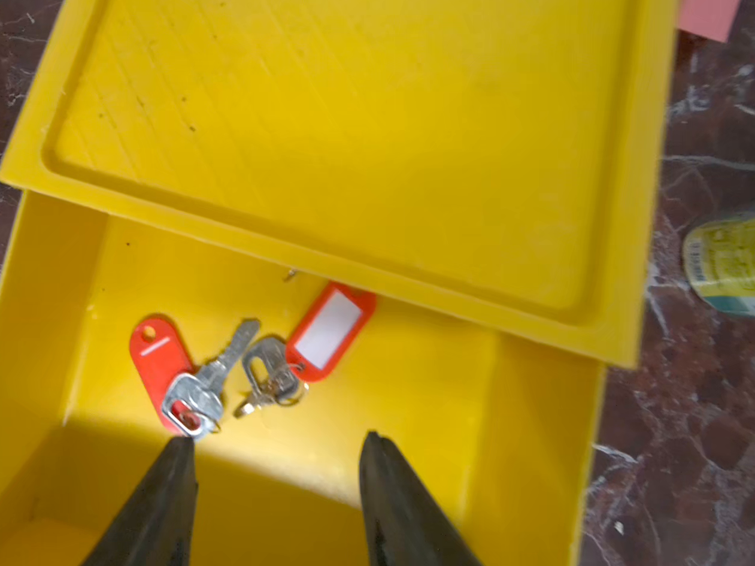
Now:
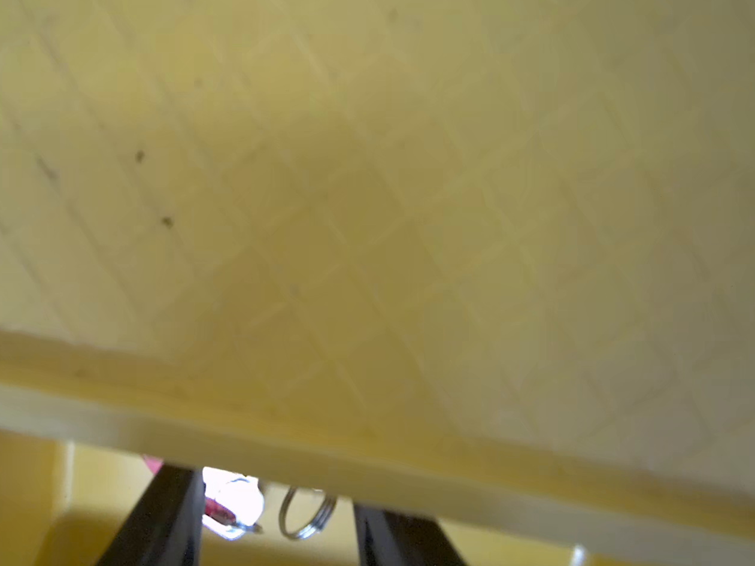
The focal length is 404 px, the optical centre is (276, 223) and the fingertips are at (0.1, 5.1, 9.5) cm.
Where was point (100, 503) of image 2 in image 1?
[94, 413]
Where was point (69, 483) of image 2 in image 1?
[74, 391]
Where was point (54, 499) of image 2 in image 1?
[60, 404]
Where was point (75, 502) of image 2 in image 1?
[75, 410]
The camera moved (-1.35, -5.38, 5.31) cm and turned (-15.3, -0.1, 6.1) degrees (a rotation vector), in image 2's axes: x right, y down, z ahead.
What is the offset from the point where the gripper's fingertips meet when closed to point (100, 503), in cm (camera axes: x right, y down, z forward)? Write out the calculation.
Same point in image 1: (94, 413)
Lens distortion: small
Without the rotation = (94, 413) rotated by (15.3, 0.1, -6.1) degrees = (124, 310)
Disparity in y = 310 - 503 = -193 px
Pixels from centre = 310 - 223 = 87 px
Depth = (focal length * move down - pixels from centre * move ahead) / disparity = (404 * (-5.38) - 87 * 5.31) / (-193) = (-2173.52 - 461.97) / (-193) = -2635.49 / (-193) = 13.7 cm
Right of the camera ~ -5.9 cm
Down from the camera ~ 8.9 cm
Offset = (right, down, depth) - fingertips = (-5.9, 8.9, 13.7) - (0.1, 5.1, 9.5) = (-6.0, 3.8, 4.2) cm
Between the fingers? no
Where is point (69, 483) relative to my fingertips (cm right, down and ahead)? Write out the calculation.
Same point in image 1: (74, 391)
Lens distortion: small
Without the rotation = (74, 391) rotated by (15.3, 0.1, -6.1) degrees = (102, 293)
Disparity in y = 293 - 483 = -190 px
Pixels from centre = 293 - 223 = 70 px
Depth = (focal length * move down - pixels from centre * move ahead) / disparity = (404 * (-5.38) - 70 * 5.31) / (-190) = (-2173.52 - 371.7) / (-190) = -2545.22 / (-190) = 13.4 cm
Right of the camera ~ -6.9 cm
Down from the camera ~ 8.0 cm
Offset = (right, down, depth) - fingertips = (-6.9, 8.0, 13.4) - (0.1, 5.1, 9.5) = (-7.0, 2.9, 3.9) cm
Between the fingers? no
